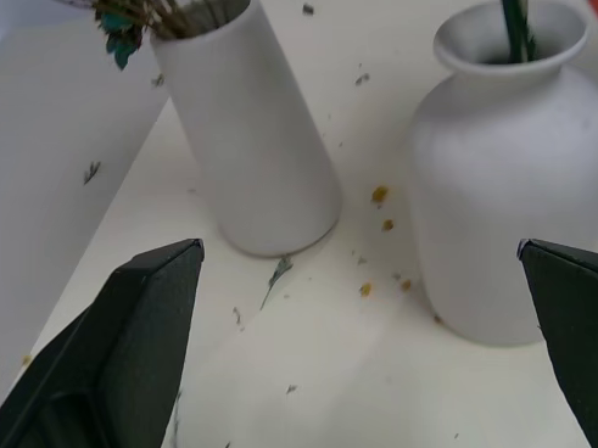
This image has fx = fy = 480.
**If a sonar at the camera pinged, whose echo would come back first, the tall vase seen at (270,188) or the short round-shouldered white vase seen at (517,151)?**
the short round-shouldered white vase

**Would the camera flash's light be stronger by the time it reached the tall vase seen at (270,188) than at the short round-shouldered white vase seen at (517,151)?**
no

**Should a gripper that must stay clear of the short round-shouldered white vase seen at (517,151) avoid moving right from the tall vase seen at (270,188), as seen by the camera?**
yes

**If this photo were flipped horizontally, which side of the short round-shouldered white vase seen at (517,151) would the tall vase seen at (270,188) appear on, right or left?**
right

